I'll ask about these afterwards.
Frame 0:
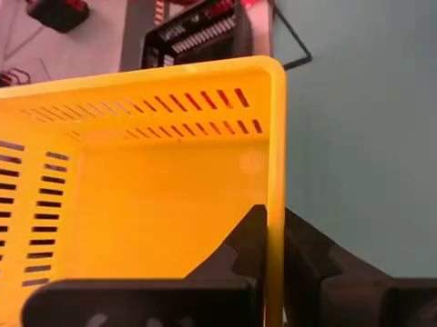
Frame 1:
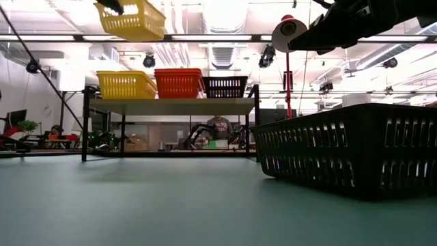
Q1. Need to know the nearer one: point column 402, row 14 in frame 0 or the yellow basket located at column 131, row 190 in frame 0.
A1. Should be the yellow basket located at column 131, row 190 in frame 0.

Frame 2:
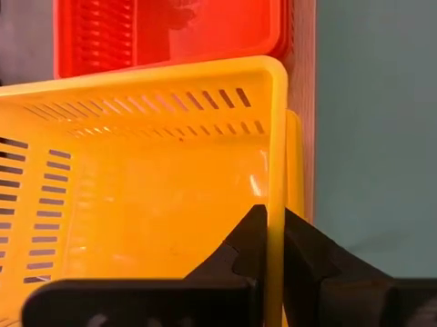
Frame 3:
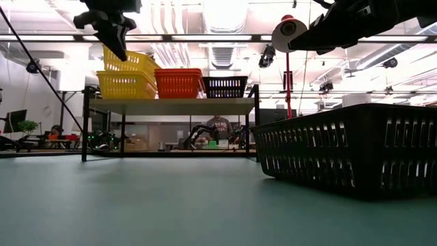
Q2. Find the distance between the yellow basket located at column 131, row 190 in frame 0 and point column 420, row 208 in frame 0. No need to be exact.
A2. Best guess: 14 inches.

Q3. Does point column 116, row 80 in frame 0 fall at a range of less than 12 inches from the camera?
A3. Yes

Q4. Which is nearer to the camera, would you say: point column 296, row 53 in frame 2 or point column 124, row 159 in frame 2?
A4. Point column 124, row 159 in frame 2 sits closer.

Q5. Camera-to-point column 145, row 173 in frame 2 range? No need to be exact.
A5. Somewhere near 7 inches.

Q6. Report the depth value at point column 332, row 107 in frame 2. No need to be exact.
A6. The camera is 14 inches from point column 332, row 107 in frame 2.

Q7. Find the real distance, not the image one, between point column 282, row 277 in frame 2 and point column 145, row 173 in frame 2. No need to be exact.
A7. It's about 5 inches.

